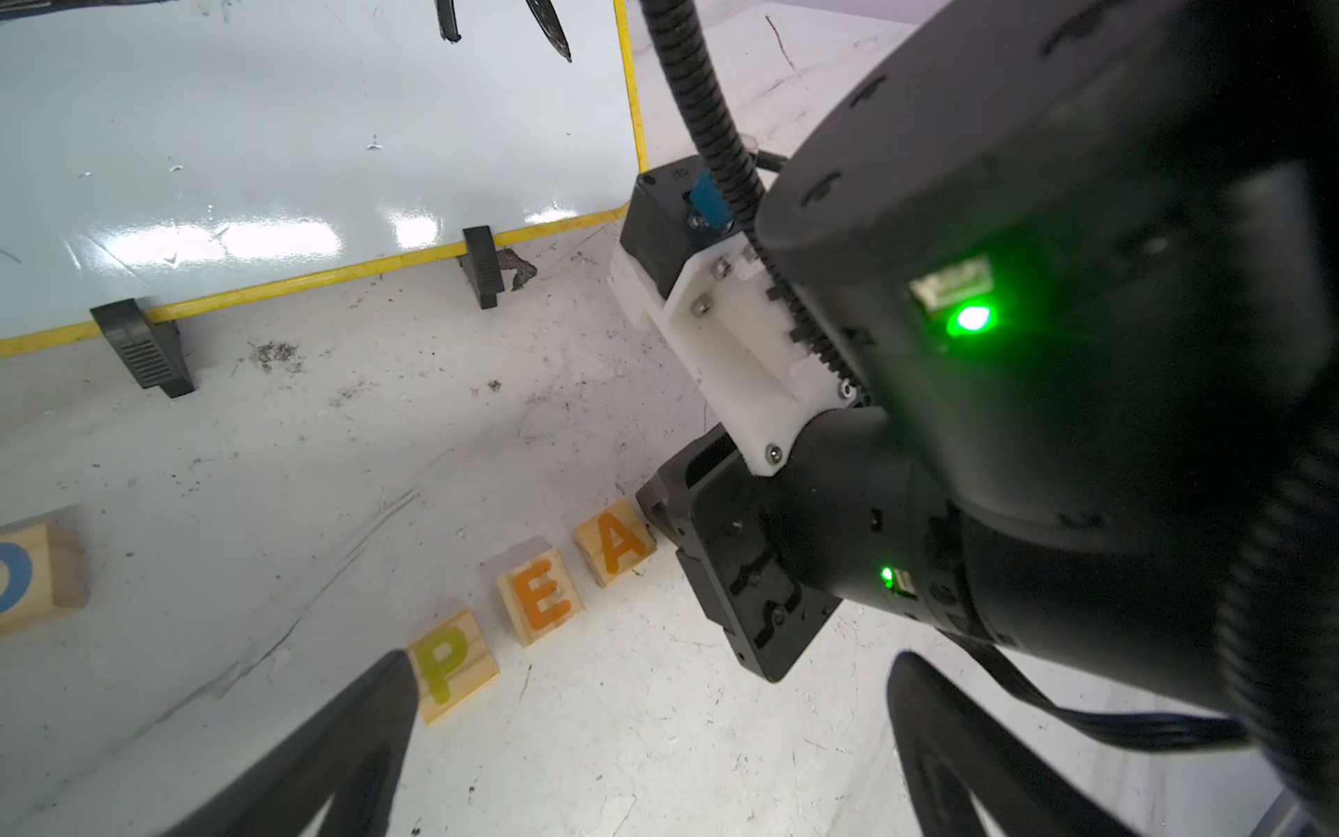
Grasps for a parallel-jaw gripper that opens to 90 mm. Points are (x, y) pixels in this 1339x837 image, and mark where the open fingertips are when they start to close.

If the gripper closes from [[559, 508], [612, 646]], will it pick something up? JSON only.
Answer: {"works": false, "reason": "slips"}

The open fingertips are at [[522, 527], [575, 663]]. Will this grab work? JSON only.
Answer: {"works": true}

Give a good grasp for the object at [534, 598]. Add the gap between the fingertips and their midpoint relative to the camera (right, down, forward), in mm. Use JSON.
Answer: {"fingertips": [[528, 545], [561, 645]], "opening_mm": 45, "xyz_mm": [-53, 78, 217]}

